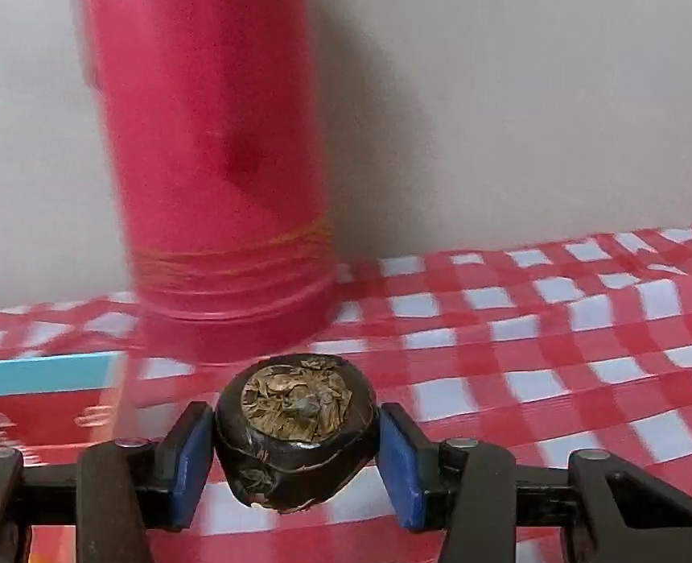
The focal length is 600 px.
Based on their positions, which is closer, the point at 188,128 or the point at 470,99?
the point at 188,128

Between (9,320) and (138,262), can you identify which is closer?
(138,262)

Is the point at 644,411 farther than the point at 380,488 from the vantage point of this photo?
Yes

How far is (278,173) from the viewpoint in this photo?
348 mm

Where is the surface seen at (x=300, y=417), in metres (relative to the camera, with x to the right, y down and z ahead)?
(-0.010, 0.031, 0.136)

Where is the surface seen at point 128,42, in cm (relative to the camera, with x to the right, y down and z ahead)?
(-12.0, -13.4, 30.3)

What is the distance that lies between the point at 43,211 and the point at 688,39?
0.626 metres

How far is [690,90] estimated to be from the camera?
499 millimetres

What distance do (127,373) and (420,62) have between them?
1.111 ft

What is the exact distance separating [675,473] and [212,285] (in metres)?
0.282

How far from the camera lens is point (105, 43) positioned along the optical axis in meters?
0.311

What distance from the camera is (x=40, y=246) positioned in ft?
1.630

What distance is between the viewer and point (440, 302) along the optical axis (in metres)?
0.432

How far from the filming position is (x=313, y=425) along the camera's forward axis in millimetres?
135

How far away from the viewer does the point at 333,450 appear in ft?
0.434

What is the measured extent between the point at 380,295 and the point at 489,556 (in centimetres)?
37.9

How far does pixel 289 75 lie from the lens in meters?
0.336
